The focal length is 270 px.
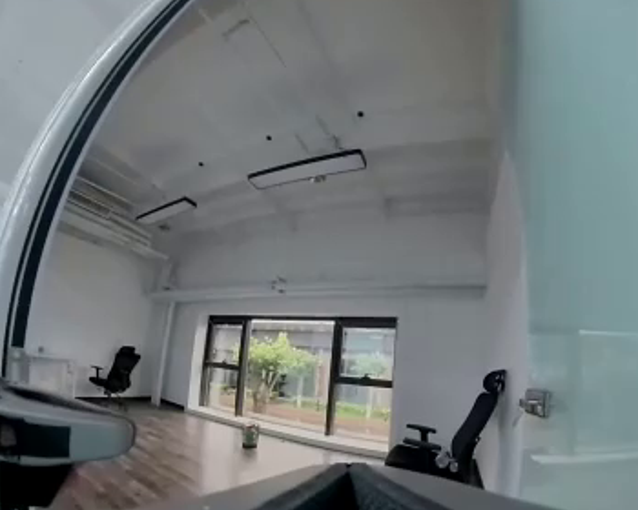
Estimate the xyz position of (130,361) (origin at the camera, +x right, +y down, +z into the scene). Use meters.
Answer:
(-3.392, 1.685, 4.150)

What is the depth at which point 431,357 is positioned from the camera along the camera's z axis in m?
2.824

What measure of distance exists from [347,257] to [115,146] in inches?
135.94

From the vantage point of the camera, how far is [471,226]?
3100 mm

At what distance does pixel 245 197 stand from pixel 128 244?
7.853 ft

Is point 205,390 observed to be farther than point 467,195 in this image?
Yes

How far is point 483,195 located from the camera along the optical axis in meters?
3.170

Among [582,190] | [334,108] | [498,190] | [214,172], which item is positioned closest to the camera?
[582,190]

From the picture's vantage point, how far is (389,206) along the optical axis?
3.687 meters

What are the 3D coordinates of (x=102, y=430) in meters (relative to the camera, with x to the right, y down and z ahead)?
(-0.143, 0.101, 0.129)

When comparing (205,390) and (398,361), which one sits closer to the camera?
(398,361)

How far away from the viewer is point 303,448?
2.836m

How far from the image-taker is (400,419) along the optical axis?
106.24 inches

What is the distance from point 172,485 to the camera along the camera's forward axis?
156.2 centimetres

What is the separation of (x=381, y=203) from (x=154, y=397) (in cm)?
525.0

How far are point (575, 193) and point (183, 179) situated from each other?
438.6 centimetres

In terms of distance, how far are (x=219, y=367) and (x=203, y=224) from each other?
2552 mm

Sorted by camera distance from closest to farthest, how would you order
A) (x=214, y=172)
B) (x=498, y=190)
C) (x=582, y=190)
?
(x=582, y=190), (x=498, y=190), (x=214, y=172)

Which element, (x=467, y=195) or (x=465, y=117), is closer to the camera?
(x=465, y=117)

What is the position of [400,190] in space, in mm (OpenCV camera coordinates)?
(1007, -846, 3476)

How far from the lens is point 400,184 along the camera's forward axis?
11.104ft

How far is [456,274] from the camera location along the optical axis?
2954 millimetres

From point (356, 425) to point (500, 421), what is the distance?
223.7 cm
